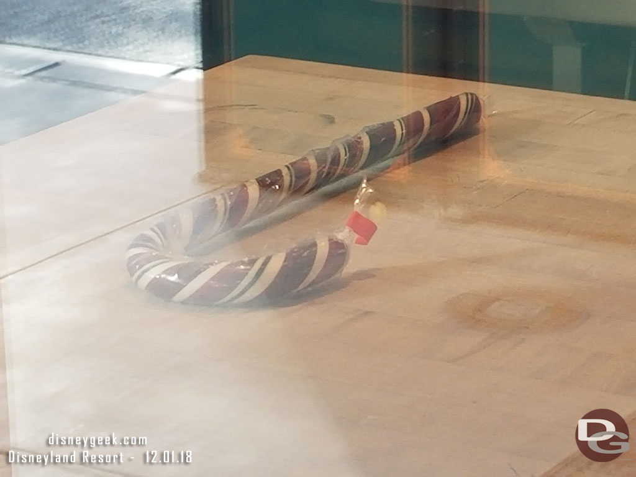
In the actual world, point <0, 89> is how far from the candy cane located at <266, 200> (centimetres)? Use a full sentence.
The actual distance between point <0, 89> and the candy cane located at <266, 200> is close to 29.2 cm.
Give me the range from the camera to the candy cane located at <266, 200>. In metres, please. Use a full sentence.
The z-distance from the camera to the candy cane located at <266, 200> is 1.442 m.
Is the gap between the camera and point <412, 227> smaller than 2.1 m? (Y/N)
Y
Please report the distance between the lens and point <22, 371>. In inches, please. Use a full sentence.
From where the picture was taken, point <22, 371> is about 49.1 in away.
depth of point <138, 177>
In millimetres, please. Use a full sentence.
The distance from the camera to point <138, 177> is 1483 mm.
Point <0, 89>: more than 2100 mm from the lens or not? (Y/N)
N
